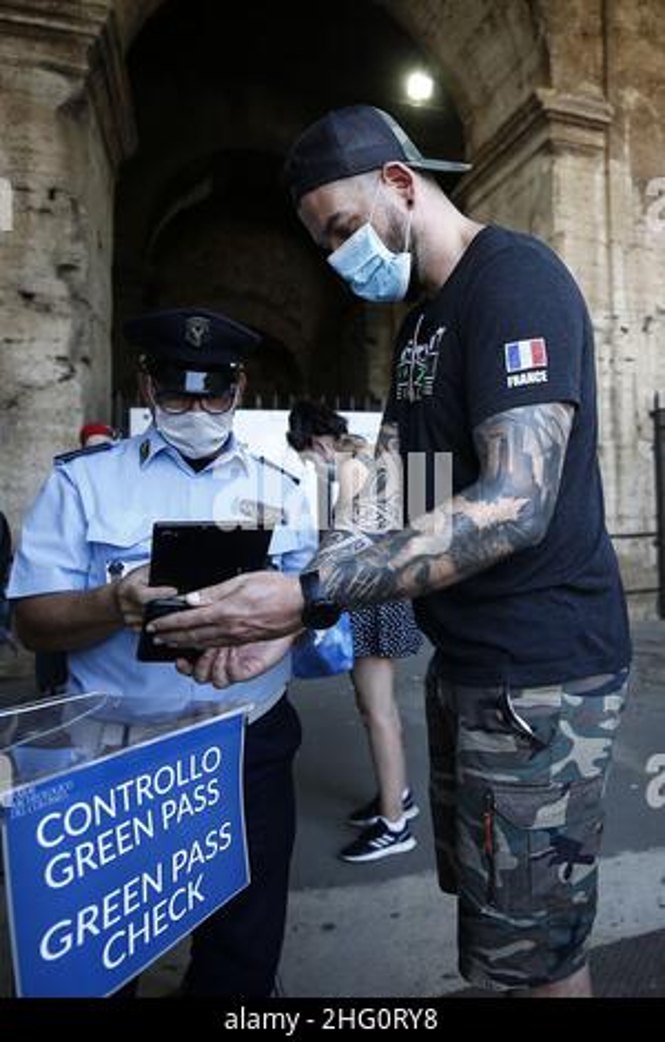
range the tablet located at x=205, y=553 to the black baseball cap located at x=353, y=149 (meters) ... 0.65
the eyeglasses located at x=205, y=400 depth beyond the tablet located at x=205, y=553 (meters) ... 0.30
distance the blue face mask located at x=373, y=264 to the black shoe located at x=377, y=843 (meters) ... 1.73
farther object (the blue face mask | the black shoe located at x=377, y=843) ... black shoe
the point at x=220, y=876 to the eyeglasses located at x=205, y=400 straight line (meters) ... 0.81
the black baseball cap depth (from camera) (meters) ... 1.49
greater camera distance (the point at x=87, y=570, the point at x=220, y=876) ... point at x=87, y=570
